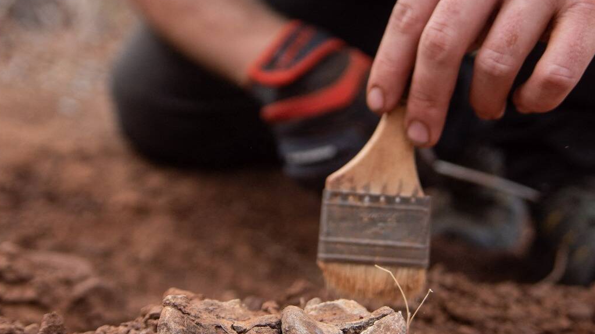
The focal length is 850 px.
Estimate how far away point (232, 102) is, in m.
0.852
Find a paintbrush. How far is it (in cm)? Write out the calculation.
Position in the image: (377, 221)
Endpoints: (367, 300), (388, 112)
Size in pixels = √((388 − 367)² + (300 − 112)²) = 189 px
True size ≈ 10.2 cm
Depth = focal length × true size / size in pixels = 850 × 10.2 / 189 = 45.9 cm
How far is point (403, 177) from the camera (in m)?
0.471
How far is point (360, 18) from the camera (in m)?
0.796
